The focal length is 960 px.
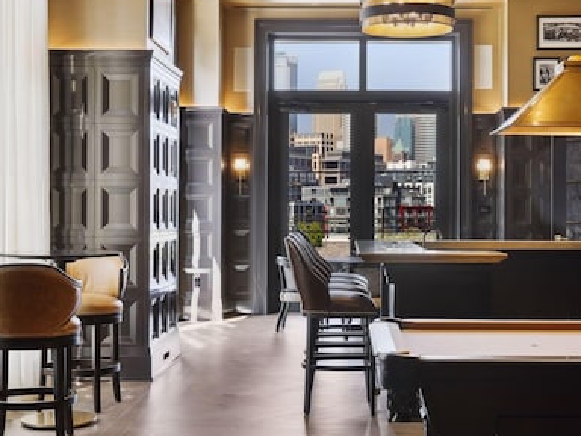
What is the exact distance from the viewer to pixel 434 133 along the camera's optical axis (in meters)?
12.7

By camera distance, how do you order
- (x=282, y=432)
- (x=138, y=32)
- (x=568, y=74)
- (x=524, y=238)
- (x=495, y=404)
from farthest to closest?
(x=524, y=238) > (x=138, y=32) > (x=282, y=432) > (x=568, y=74) > (x=495, y=404)

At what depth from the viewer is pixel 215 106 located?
39.2 feet

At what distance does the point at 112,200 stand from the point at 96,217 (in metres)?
0.19

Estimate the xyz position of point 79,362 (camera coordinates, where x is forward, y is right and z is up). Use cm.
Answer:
(694, -150, -103)

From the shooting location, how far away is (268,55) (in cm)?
1270

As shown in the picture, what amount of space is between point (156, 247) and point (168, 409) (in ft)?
6.77

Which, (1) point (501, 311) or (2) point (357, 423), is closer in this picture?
(2) point (357, 423)

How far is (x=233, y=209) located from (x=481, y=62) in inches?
147

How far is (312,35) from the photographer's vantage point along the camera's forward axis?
41.7 ft

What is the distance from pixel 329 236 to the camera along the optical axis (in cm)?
1296

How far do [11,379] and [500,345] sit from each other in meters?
4.12

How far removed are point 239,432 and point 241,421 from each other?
0.30m

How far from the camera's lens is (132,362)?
782cm

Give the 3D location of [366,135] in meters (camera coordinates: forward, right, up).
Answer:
(12.82, 1.02, 1.10)

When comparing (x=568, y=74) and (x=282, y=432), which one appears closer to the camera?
(x=568, y=74)

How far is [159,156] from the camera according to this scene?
8380 mm

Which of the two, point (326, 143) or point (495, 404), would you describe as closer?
point (495, 404)

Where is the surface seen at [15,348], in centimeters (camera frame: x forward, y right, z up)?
(544, -152, -73)

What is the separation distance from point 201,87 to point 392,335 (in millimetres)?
8624

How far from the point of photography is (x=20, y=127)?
7033mm

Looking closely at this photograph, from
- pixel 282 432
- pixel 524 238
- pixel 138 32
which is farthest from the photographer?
pixel 524 238

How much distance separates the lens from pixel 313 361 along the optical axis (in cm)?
626
